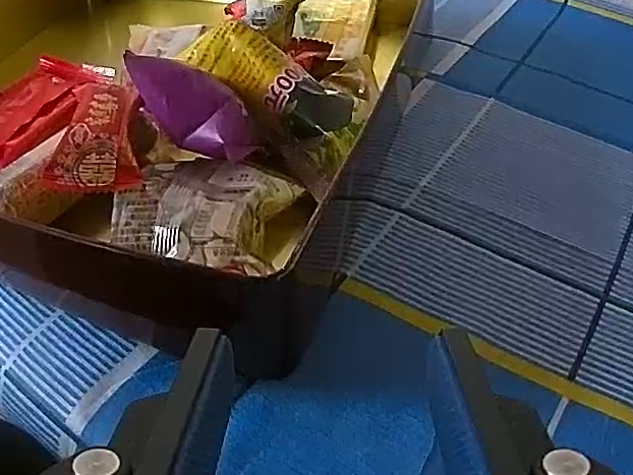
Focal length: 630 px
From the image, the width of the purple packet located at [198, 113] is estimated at 1.1 inches.
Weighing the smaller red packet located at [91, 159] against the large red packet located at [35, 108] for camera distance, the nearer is the smaller red packet.
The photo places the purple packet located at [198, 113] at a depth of 9.2 inches.
